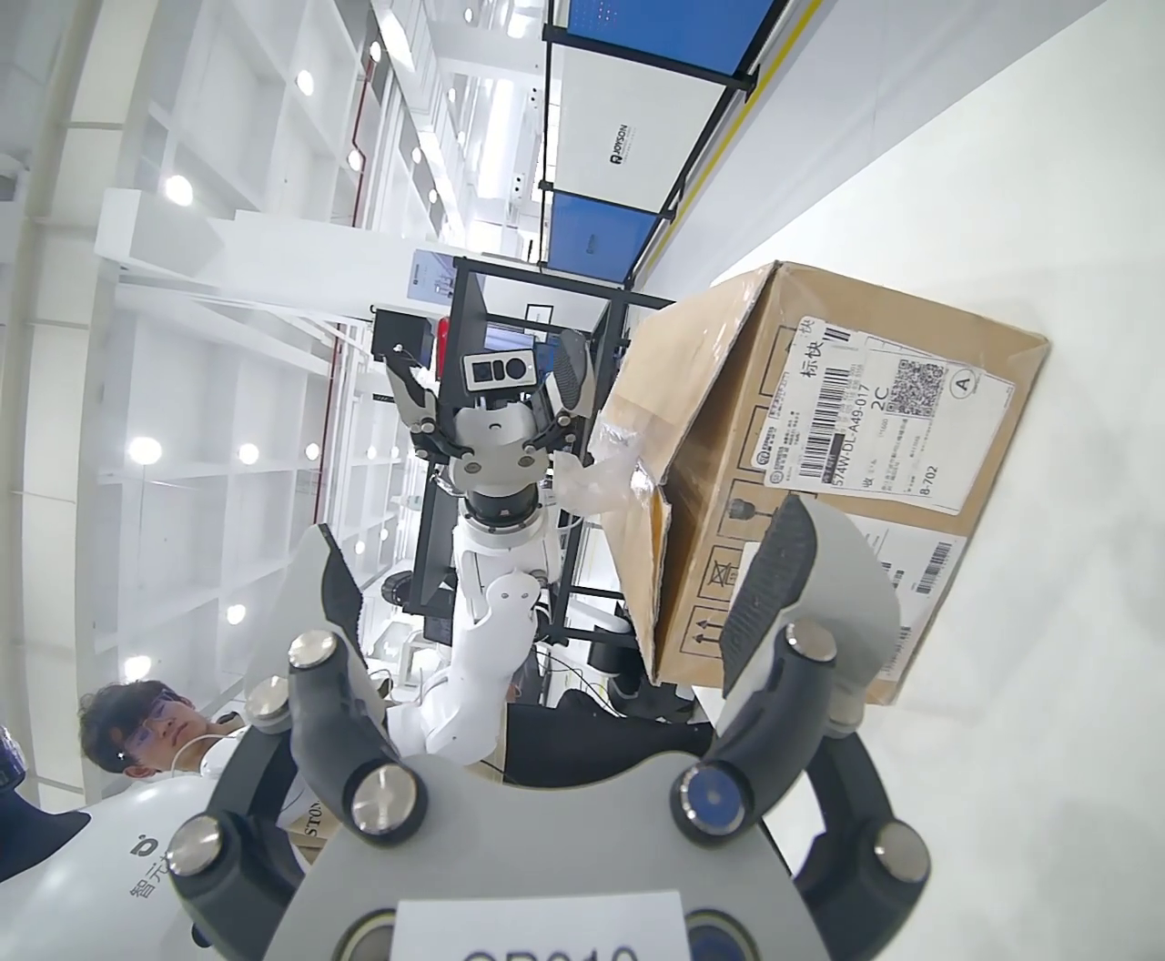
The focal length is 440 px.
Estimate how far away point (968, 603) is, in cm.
24.2
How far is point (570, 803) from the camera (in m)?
0.06
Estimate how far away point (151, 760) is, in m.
0.83
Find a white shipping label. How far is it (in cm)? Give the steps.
Location: (867, 415)
Endpoints: (860, 495), (907, 347)
Size in pixels = sqrt((907 - 860)^2 + (495 - 347)^2) = 155 px
Real size ≈ 8.1 cm
Depth = focal length * real size / size in pixels = 440 * 8.1 / 155 = 23.0 cm
